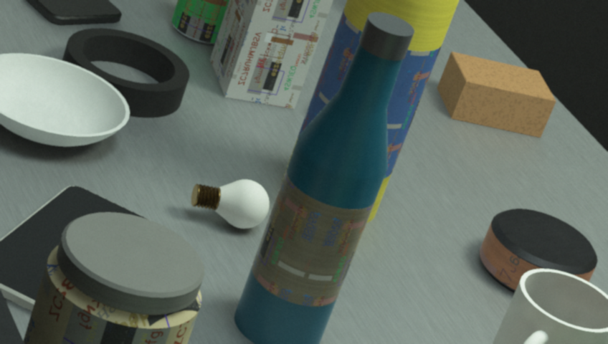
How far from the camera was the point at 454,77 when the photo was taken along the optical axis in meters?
1.643

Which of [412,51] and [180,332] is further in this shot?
[412,51]

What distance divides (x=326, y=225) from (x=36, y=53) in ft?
1.331

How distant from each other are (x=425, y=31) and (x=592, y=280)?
0.849 ft

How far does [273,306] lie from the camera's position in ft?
3.961

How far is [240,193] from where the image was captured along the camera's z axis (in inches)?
52.31

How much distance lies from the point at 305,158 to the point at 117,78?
1.027 feet

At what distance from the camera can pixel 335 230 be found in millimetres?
1179

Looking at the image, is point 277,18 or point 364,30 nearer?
point 364,30

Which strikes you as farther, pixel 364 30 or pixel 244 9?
pixel 244 9

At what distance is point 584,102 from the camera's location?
4.159 metres

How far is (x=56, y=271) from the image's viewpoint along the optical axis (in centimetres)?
102.2

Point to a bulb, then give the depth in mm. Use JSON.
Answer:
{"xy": [234, 202], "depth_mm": 1328}

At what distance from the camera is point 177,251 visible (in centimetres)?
104.7

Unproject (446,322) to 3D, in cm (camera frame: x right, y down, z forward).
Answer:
(10.1, 10.6, 132.5)

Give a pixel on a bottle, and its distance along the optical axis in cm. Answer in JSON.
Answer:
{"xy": [325, 198], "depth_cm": 116.8}

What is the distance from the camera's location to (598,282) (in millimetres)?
1452

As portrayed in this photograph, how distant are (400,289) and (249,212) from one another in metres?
0.123

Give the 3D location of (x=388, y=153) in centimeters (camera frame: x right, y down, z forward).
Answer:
(6.3, -1.3, 138.3)
